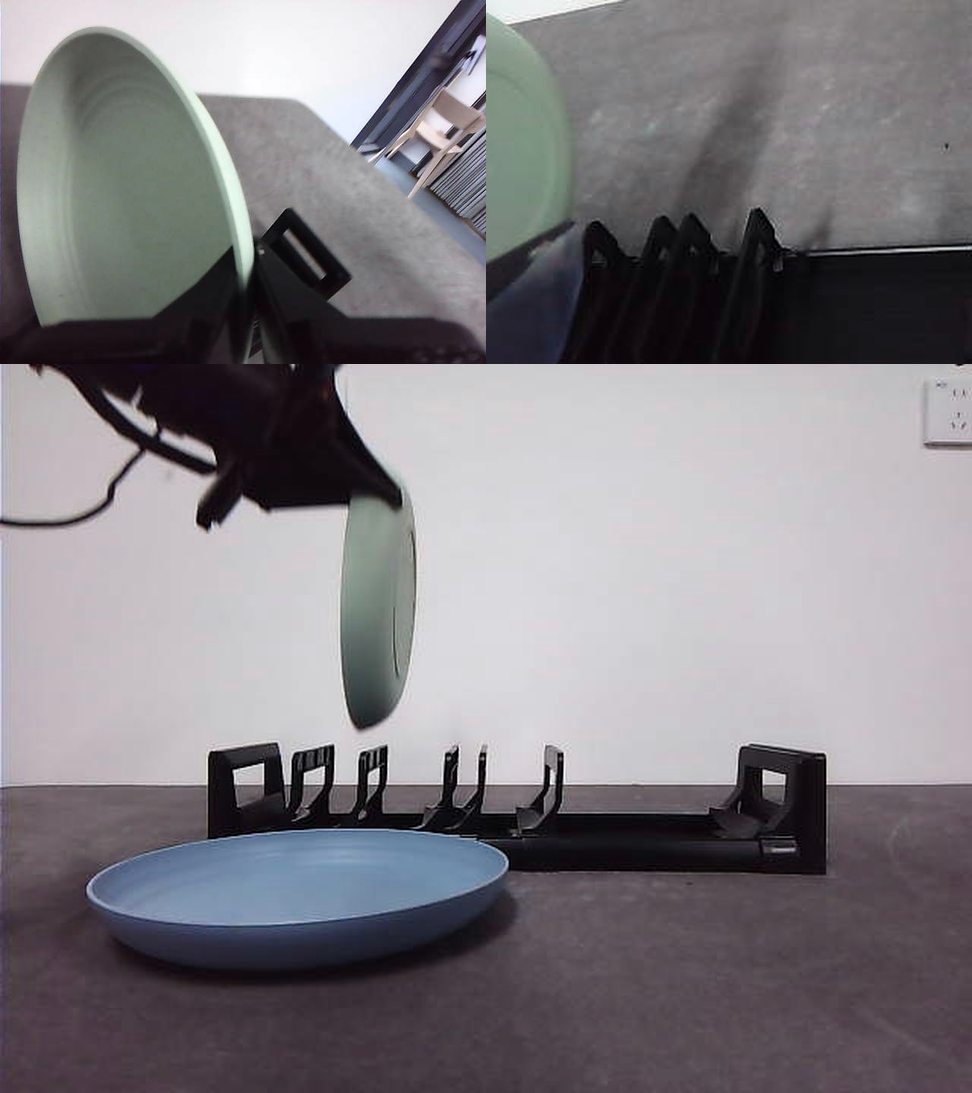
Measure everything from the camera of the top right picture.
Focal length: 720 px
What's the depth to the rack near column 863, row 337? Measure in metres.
Somewhere near 0.466 m.

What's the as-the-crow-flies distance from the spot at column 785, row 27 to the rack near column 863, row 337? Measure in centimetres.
They're about 35.4 cm apart.

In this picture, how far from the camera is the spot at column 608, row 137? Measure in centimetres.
Roughly 72.6 cm.

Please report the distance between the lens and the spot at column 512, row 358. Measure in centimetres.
Approximately 10.9 cm.

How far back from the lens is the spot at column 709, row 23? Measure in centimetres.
The spot at column 709, row 23 sits about 77.6 cm away.

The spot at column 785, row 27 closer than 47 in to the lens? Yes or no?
Yes

